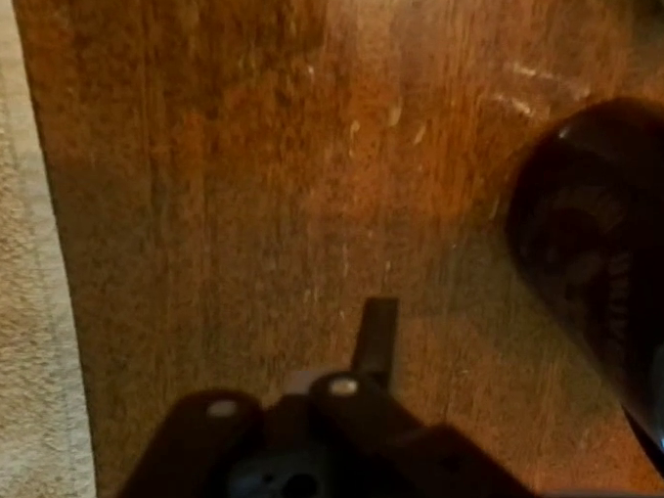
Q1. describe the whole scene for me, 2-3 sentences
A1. The camera looks down at a reddish-brown wood surface with some light scratches and shiny spots. A beige textured cloth with a hemmed edge runs down the left side, and a dark, glossy, roughly cylindrical object, possibly a bottle, is partly in view on the right. The black gripper comes in from the bottom, and the image is a bit blurry.

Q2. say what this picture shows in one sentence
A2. A dark gripper reaches over a scuffed brown wooden surface, with a beige towel-like cloth on the left and a dark, rounded object on the right.

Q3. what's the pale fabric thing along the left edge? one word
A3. Towel

Q4. What distance separates the point at column 604, row 215 from the camera in metres?
A4. 0.186

Q5. What depth does the camera see the point at column 268, row 204 at in metres?
A5. 0.225

